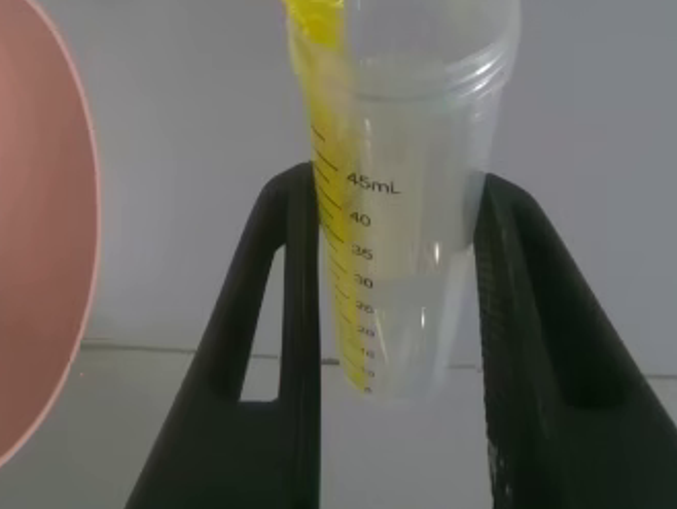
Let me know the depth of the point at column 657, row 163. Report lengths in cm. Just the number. 32.2
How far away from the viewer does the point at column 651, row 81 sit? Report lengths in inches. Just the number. 11.7
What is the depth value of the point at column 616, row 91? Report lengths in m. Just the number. 0.302
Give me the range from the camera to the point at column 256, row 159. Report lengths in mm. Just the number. 334
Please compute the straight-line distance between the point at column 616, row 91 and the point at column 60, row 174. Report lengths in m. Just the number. 0.242
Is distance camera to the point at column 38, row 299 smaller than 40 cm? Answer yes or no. yes
